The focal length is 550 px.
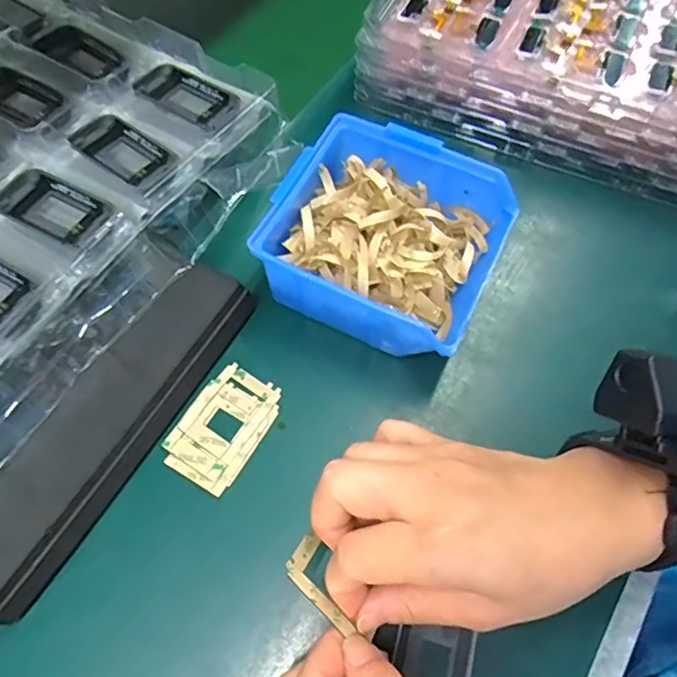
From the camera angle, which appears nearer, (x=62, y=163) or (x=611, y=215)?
(x=62, y=163)

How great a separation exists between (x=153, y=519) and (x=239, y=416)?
0.075m

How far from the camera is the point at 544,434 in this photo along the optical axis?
0.328 m

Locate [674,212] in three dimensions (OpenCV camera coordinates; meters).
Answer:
(0.253, -0.095, 0.416)

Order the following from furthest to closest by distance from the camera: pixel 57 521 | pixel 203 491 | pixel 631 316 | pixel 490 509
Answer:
1. pixel 631 316
2. pixel 203 491
3. pixel 57 521
4. pixel 490 509

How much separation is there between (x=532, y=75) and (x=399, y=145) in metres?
0.120

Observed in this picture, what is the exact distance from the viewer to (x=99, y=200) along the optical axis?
0.332 meters

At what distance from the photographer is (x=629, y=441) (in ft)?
0.751

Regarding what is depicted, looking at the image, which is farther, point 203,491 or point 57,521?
point 203,491

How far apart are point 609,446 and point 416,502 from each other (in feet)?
0.296

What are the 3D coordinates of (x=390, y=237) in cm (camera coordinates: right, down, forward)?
(3.2, -6.2, 33.8)

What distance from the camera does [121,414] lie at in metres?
0.306

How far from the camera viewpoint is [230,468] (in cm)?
32.3

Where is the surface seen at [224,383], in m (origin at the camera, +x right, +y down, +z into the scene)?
(-0.071, 0.028, 0.344)

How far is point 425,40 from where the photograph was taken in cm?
40.2

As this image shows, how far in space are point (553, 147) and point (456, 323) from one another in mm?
186

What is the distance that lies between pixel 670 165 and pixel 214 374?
0.347 metres

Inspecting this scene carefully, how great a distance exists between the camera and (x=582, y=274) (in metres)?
0.393

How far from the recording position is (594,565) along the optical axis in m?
0.212

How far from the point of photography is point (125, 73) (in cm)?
39.6

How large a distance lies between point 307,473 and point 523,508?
0.144 m

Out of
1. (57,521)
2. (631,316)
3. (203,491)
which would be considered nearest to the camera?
(57,521)

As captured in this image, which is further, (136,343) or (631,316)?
(631,316)
